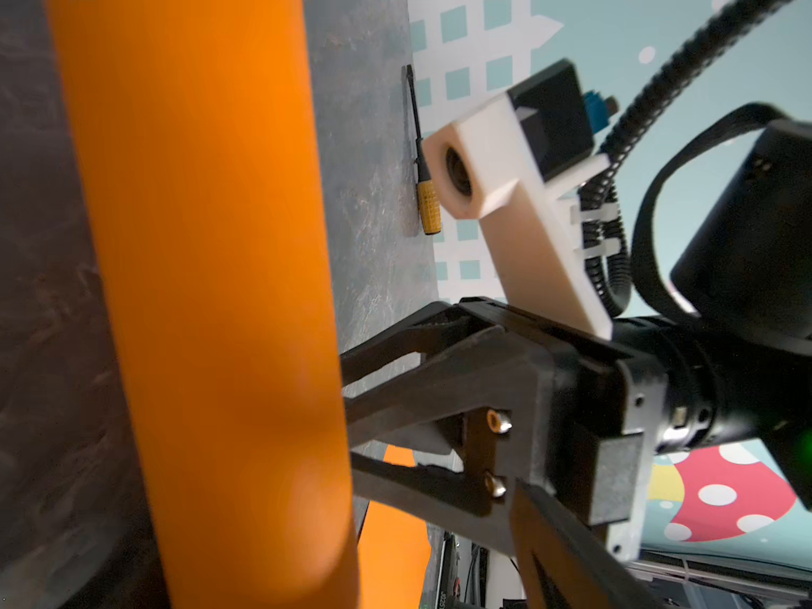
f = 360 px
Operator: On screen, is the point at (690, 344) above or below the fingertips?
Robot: above
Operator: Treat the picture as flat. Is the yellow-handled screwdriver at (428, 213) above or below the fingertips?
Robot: above
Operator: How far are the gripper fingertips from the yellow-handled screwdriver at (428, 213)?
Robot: 34 cm
